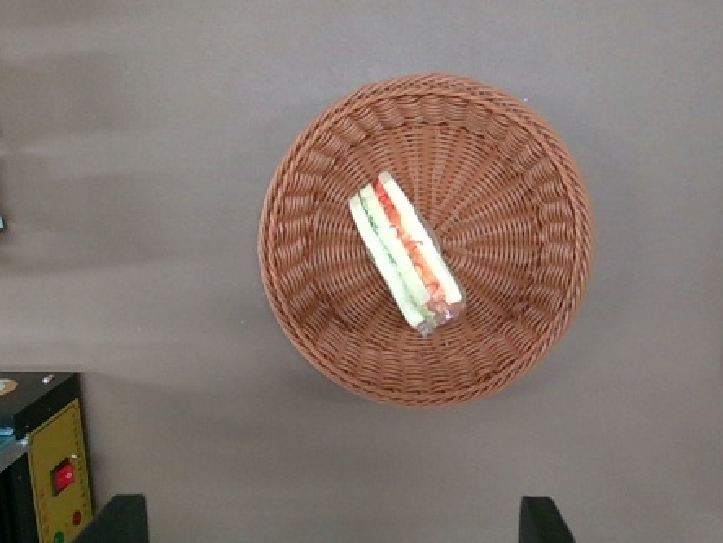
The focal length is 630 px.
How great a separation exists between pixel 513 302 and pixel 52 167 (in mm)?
458

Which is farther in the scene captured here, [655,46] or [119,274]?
[119,274]

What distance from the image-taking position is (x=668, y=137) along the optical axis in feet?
1.916

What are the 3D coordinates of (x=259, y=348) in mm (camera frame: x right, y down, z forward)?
(-102, 77, 637)

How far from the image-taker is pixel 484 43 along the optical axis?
0.579 metres

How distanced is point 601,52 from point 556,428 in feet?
1.198

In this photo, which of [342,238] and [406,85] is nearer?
[406,85]

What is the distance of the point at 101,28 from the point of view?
23.38 inches

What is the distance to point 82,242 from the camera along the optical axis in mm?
628

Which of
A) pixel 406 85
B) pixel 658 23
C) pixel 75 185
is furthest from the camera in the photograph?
pixel 75 185

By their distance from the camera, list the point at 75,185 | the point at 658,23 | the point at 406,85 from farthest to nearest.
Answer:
1. the point at 75,185
2. the point at 658,23
3. the point at 406,85

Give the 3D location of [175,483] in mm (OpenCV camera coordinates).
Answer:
(-198, 225, 666)

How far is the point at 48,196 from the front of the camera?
0.621 metres

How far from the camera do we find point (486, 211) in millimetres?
588

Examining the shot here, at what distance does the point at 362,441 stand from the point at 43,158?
1.363 ft

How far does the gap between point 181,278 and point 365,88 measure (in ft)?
0.845

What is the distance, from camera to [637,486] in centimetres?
64.3

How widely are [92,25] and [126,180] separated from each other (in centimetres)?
14.0

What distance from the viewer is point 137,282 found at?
63.1 cm

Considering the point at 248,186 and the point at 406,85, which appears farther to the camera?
the point at 248,186

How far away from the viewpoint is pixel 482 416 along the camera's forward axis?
63.8 cm

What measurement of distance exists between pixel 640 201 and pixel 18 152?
0.594 m

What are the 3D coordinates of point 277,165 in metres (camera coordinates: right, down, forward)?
(-0.079, -0.099, 0.606)
